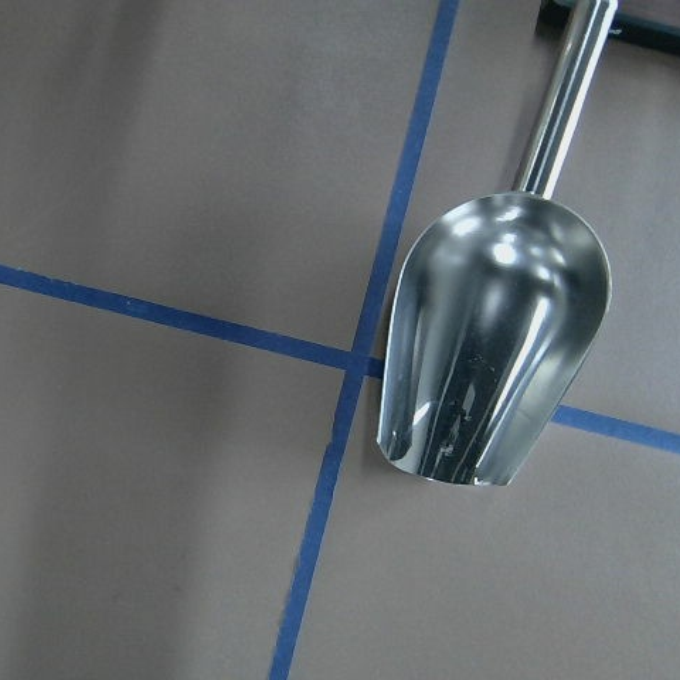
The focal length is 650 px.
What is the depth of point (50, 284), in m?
0.354
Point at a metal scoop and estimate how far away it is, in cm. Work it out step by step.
Position in the image: (493, 333)
Endpoints: (452, 210), (609, 282)
Size in the image = sqrt((609 - 452)^2 + (282 - 210)^2) = 173 px
True size: about 8.0 cm
Distance from the camera = focal length * true size / size in the image = 650 * 8.0 / 173 = 30.1 cm
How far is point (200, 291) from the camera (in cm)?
35.2
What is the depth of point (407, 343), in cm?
32.4
